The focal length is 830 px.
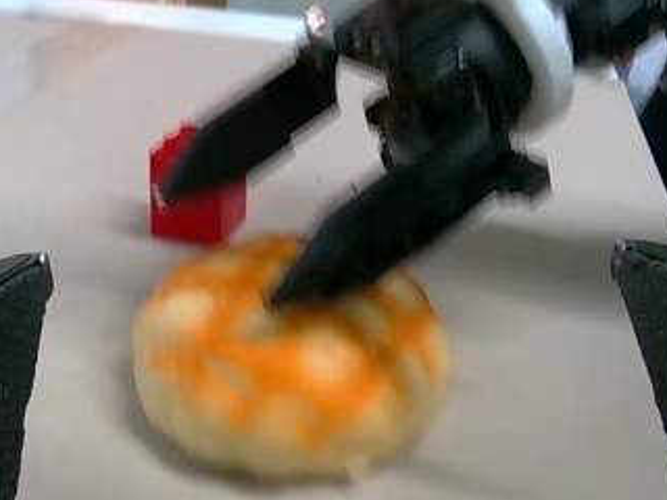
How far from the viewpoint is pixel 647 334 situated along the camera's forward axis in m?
0.10

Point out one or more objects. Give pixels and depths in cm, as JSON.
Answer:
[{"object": "red cube", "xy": [199, 194], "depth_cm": 28.3}]

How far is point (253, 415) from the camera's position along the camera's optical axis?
0.22 m

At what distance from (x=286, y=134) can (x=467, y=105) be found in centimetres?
7.4

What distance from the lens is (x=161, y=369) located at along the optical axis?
0.735 ft

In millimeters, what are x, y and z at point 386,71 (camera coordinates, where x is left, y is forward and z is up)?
(-15, 246, 53)

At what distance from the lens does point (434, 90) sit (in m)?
0.23

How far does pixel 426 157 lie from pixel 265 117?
0.240 feet

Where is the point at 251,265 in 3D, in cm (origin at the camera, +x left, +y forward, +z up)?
(2.5, 24.7, -0.5)

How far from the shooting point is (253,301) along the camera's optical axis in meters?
0.23

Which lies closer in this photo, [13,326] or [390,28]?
[13,326]

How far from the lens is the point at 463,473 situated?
0.23 meters

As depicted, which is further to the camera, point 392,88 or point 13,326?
point 392,88

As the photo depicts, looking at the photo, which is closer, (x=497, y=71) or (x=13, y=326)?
(x=13, y=326)

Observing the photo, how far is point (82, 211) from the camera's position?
35.2 centimetres

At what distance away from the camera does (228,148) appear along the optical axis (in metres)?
0.28
